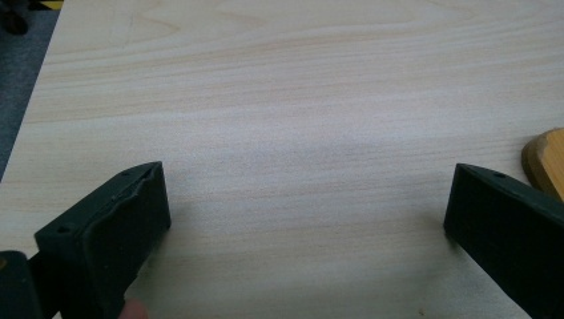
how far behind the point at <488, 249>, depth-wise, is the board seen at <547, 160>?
0.024 m
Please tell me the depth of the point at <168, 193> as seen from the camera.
0.101 m
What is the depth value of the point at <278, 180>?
0.103 m
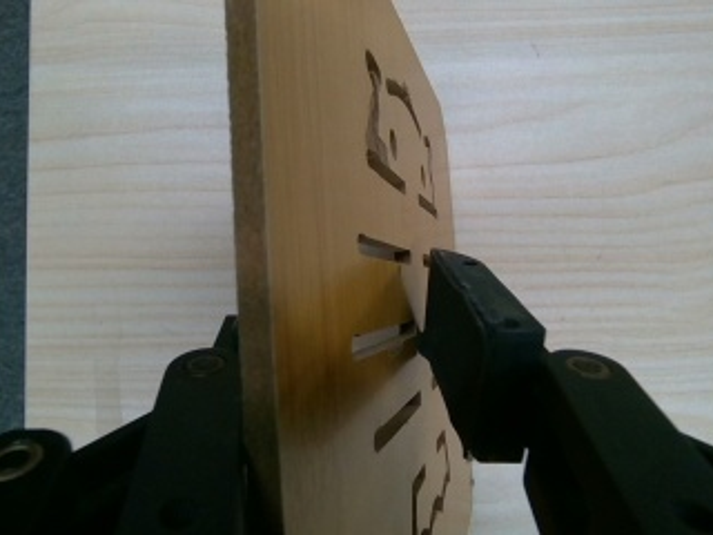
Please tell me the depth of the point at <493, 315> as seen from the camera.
0.081 m
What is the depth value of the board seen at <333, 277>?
0.072 m
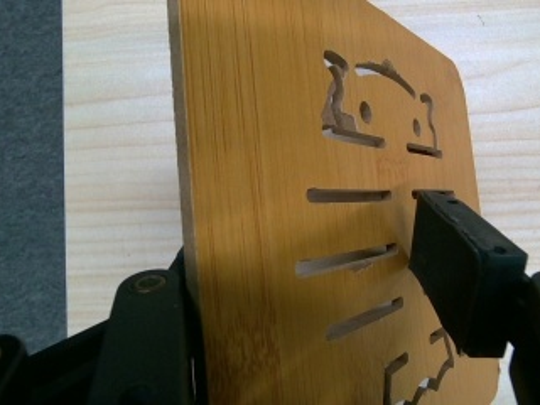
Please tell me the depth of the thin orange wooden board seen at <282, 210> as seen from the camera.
0.077 m
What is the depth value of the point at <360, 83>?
0.098 m
